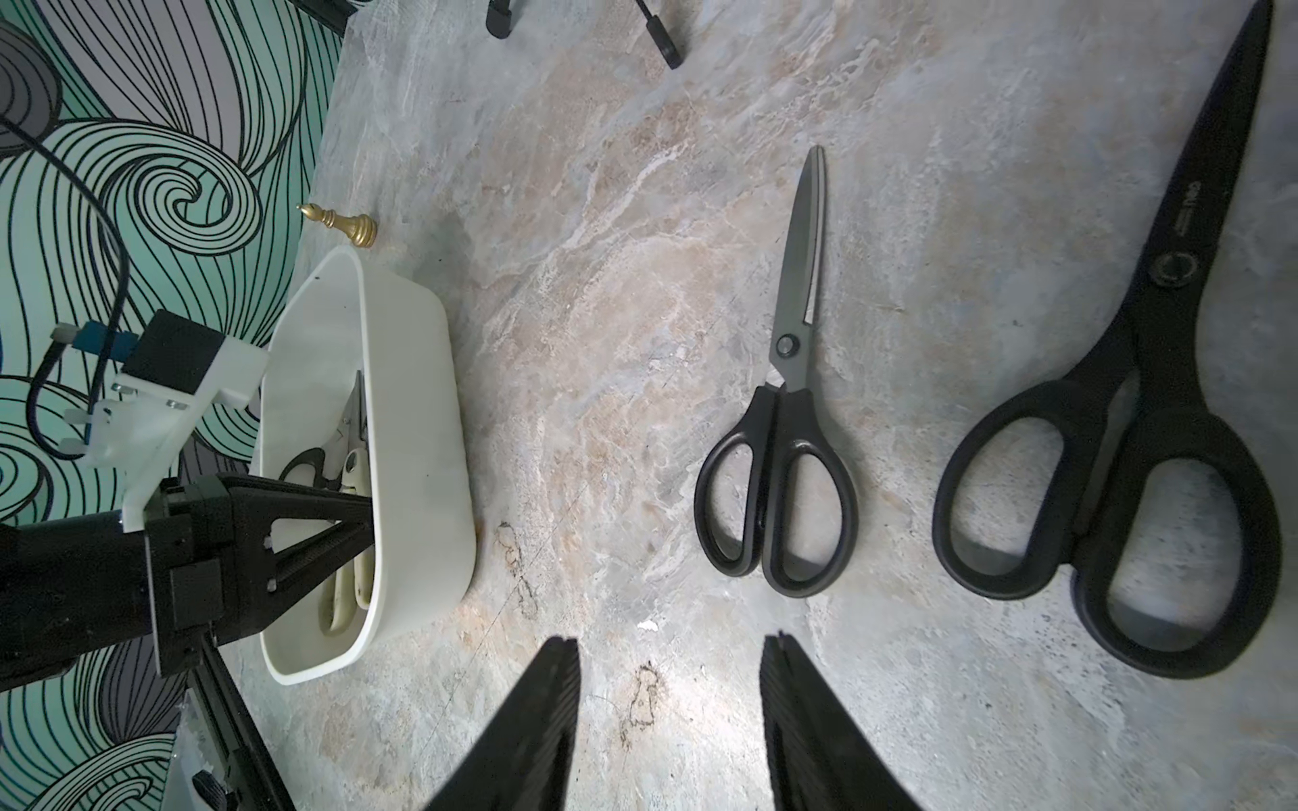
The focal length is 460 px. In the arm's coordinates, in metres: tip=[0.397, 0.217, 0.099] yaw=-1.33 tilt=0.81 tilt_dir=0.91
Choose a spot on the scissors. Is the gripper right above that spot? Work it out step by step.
Scissors: pixel (1146, 342)
Where the gripper would land: (793, 577)
Offset right in the image ≈ 0.101 m
Offset up in the image ≈ 0.070 m
Image right, in the arm's axes = (cos(yaw), sin(yaw)) = (cos(-1.33), sin(-1.33)) = (0.238, -0.971)
Image up, in the arm's axes = (-sin(yaw), cos(yaw)) = (0.971, 0.238)
Move = offset right * image right + offset up * image up = 0.101 * (0.238, -0.971) + 0.070 * (0.971, 0.238) = (0.092, -0.081) m
Goal = tip + move = (0.397, 0.217) + (0.092, -0.081) = (0.489, 0.136) m
Length of the move = sqrt(0.092^2 + (-0.081)^2) = 0.123 m
Lined up (within 0.02 m)? 0.123 >= 0.02, so no
